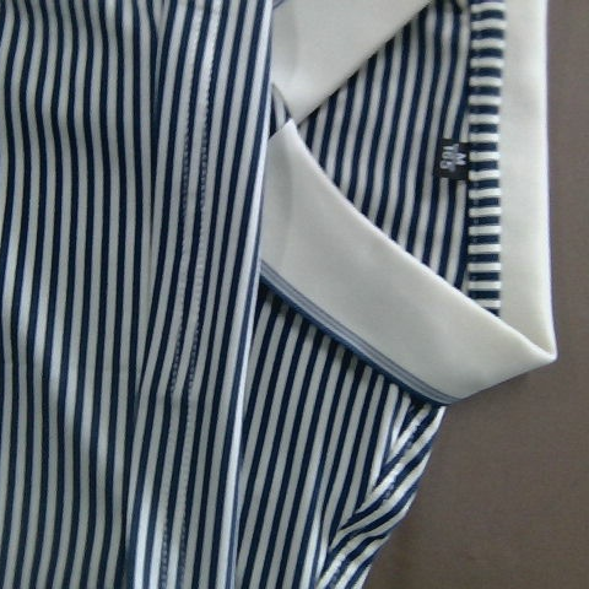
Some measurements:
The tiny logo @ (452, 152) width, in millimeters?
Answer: 12 millimeters.
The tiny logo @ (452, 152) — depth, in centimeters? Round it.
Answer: 21 centimeters.
